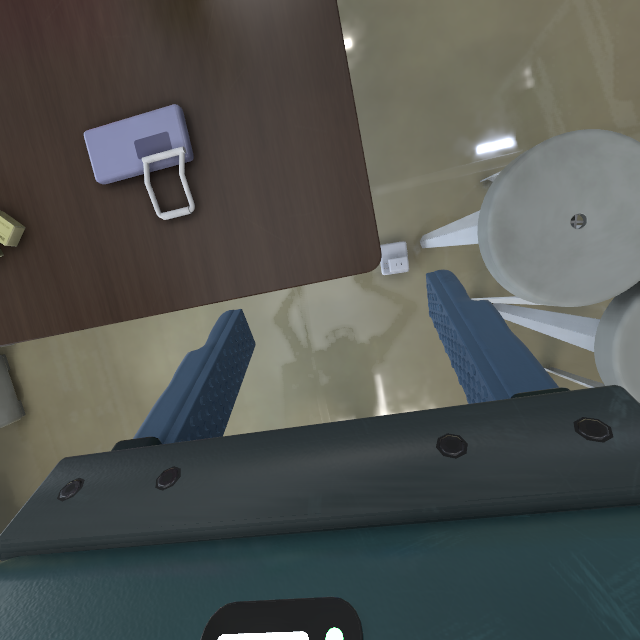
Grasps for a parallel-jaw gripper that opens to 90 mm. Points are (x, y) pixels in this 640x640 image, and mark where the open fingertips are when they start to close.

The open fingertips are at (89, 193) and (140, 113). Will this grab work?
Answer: No

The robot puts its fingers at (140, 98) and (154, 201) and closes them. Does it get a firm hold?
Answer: No

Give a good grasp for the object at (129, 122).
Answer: [[119, 114], [141, 202]]

